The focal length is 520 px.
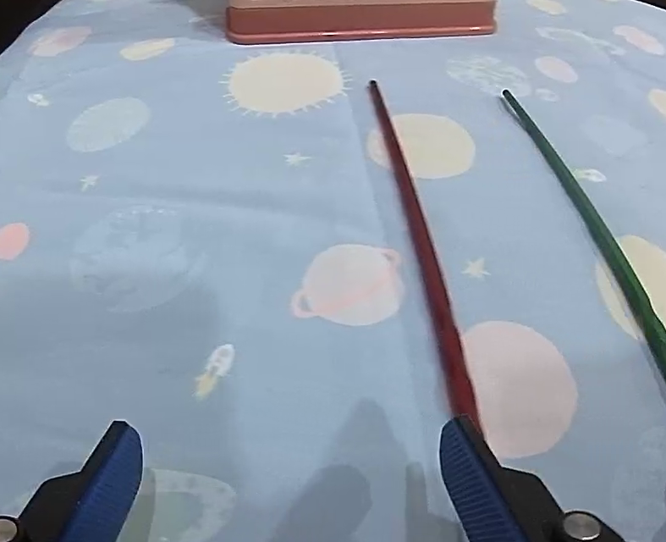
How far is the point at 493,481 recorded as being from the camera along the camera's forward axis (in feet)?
0.295

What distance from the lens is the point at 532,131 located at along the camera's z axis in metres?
0.245

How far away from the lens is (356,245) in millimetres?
195

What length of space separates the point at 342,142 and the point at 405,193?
0.140 feet

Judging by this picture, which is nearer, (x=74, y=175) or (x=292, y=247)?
(x=292, y=247)

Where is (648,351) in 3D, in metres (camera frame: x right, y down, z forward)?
(0.120, 0.029, 0.169)

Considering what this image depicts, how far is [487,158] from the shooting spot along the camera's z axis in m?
0.231

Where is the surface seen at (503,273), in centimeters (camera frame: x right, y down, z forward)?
(6.4, 0.1, 18.9)

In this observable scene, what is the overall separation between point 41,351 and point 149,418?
0.050 m

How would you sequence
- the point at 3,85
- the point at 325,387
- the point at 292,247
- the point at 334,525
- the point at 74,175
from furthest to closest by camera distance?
the point at 3,85, the point at 74,175, the point at 292,247, the point at 325,387, the point at 334,525

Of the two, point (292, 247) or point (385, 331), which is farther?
point (292, 247)

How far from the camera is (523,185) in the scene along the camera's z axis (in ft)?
0.721

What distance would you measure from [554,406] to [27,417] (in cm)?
17.3

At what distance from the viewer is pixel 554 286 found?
18.6 centimetres

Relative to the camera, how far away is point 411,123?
0.244m

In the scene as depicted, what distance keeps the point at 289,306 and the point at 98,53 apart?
0.776 feet

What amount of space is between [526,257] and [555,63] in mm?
183

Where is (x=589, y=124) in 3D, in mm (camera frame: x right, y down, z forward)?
(144, -81, 257)

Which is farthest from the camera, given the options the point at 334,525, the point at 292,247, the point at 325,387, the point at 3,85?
the point at 3,85

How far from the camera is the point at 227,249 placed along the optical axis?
0.192 meters

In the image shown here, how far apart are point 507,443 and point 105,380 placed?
0.129m

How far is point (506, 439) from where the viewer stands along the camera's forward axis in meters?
0.149

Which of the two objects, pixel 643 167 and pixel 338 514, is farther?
pixel 643 167
